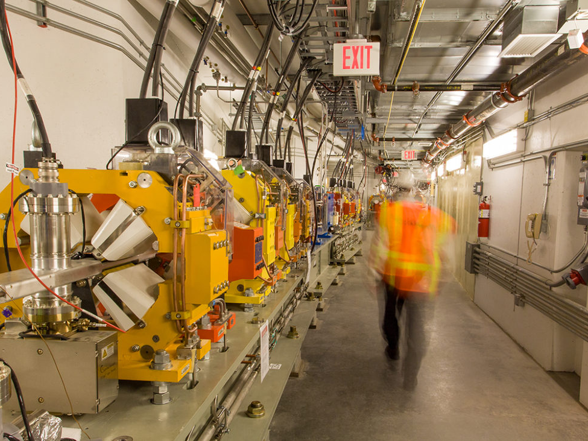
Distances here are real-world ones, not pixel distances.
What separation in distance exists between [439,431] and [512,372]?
54.5 inches

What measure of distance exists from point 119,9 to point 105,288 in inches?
82.6

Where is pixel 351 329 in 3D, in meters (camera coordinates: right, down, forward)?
(0.71, 1.33, 4.58)

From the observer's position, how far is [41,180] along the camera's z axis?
89 cm

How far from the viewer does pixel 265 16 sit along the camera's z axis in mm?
3060

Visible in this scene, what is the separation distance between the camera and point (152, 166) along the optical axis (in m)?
1.26

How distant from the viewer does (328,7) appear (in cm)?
250

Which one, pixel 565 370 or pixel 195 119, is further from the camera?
pixel 565 370

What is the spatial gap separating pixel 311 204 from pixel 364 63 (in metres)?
1.47

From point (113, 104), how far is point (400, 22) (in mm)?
2242

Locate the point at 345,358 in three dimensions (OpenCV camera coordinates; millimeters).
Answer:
(522, 1383, 3778)

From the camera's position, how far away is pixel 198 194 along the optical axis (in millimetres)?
1314

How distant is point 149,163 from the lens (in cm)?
127

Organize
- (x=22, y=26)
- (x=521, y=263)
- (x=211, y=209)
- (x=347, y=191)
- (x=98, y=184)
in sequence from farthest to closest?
(x=347, y=191), (x=521, y=263), (x=22, y=26), (x=211, y=209), (x=98, y=184)

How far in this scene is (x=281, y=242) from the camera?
256cm

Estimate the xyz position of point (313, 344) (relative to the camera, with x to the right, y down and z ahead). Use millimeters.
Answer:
(218, 1354, 4116)

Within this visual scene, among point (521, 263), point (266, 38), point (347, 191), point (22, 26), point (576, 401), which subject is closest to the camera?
point (22, 26)

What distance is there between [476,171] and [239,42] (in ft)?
14.7

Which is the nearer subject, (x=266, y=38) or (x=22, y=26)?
(x=22, y=26)

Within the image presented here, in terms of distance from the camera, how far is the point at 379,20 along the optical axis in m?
3.44

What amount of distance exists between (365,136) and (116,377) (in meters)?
7.47

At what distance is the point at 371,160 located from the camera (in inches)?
608

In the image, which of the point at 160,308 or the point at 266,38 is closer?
the point at 160,308
